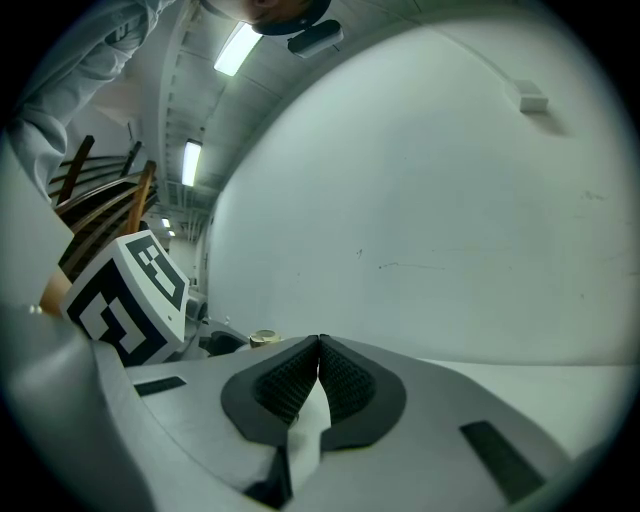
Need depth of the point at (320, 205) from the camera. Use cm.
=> 47.2 cm
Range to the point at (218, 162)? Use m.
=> 1.784 m
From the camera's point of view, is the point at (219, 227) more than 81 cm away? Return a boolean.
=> true
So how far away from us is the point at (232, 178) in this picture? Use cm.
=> 161.2 cm
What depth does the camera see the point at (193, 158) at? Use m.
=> 1.291 m
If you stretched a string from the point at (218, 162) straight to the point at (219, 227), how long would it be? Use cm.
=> 104.8 cm
